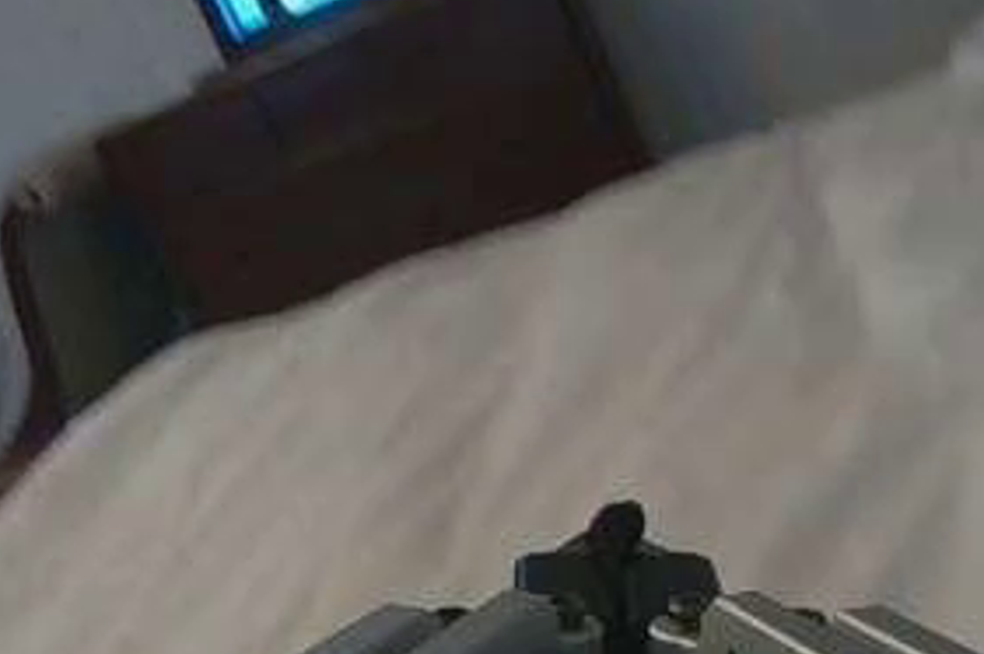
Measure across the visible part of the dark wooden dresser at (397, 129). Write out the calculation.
Actual size ≈ 111.4 cm
Edge pixels: (150, 229), (602, 48)
Size in pixels = √((602 − 150)² + (229 − 48)²) = 487 px
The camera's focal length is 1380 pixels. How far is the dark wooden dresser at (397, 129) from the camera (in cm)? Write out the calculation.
Depth = focal length × actual size / size in pixels = 1380 × 111.4 / 487 = 315.7 cm
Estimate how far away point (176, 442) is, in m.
1.351
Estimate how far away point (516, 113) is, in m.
3.045
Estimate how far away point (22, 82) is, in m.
3.595
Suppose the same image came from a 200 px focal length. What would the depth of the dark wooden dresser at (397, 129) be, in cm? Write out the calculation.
Depth = focal length × actual size / size in pixels = 200 × 111.4 / 487 = 45.7 cm
